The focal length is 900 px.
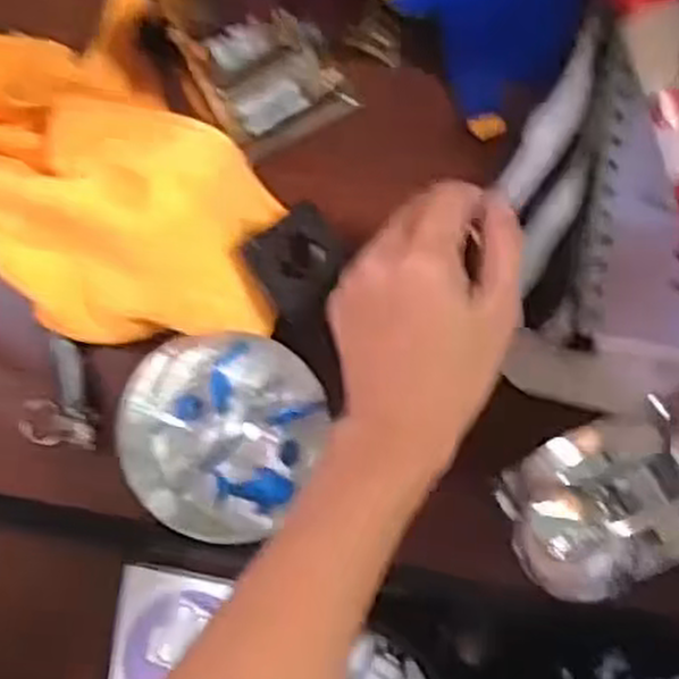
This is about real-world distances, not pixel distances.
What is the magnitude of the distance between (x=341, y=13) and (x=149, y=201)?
0.154 m

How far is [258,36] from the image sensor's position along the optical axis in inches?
17.85

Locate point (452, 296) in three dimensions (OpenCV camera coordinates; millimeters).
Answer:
(46, -17, 369)

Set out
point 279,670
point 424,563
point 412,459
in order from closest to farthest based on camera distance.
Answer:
point 279,670 → point 412,459 → point 424,563

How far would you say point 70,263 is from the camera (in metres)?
0.455

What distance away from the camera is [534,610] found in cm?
64.9

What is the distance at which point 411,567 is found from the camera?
0.657 m

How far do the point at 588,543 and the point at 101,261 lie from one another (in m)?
0.261

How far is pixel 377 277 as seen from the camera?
0.380 metres

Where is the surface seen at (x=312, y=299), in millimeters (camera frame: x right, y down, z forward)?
(-13, -19, 427)

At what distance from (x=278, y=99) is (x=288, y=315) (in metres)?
0.125

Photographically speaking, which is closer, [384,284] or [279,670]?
[279,670]

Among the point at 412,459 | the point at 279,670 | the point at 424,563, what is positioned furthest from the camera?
the point at 424,563

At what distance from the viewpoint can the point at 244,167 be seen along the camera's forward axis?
46.4 centimetres

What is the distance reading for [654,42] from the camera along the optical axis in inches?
16.86

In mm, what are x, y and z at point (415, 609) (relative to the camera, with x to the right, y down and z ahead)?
(54, 196, 649)

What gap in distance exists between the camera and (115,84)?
0.476 meters

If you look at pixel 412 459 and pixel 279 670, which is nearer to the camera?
pixel 279 670

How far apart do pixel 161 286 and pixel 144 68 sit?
13.5cm

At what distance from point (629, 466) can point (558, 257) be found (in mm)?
124

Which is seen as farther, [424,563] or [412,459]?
[424,563]

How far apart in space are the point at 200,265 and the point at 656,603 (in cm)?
40.9

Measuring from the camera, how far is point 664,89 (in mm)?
432
